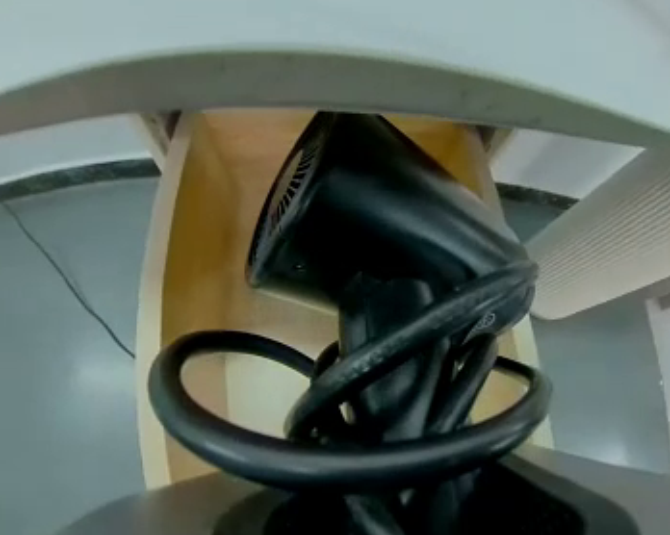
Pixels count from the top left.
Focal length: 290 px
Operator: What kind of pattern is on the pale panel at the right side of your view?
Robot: Fine parallel ridges or lines.
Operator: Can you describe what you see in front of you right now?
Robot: I'm looking down at an open, light wooden drawer with a black hair dryer above it, its thick black cord looped around the handle. A pale curved surface runs across the top of my view. On either side of the drawer I can see a smooth grey-blue floor, with a thin dark cable lying on the left.
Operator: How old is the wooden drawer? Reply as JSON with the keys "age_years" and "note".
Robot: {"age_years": null, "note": "I can't tell the drawer's age from this view."}
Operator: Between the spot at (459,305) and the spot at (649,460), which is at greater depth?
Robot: the spot at (649,460)
